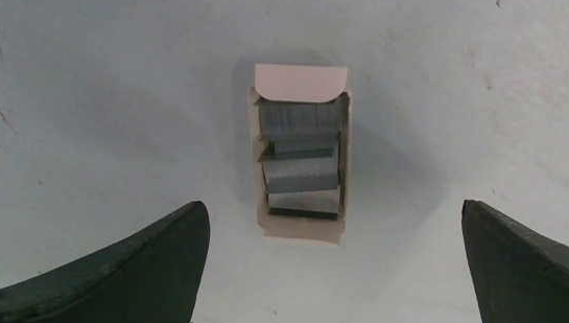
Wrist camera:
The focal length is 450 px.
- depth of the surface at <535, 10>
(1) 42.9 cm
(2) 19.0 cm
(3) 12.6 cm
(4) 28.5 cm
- 3
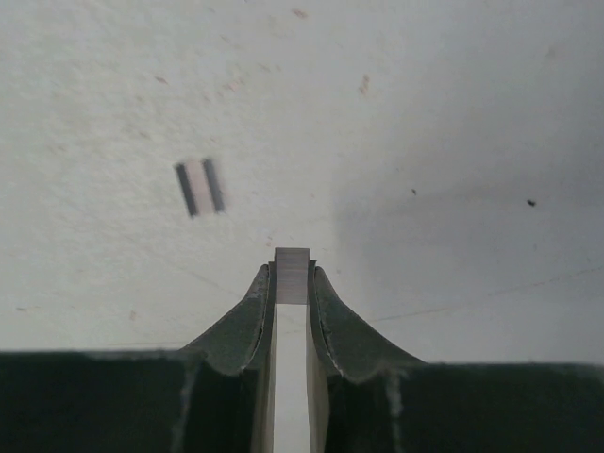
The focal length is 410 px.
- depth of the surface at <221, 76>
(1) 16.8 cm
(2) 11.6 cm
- 1
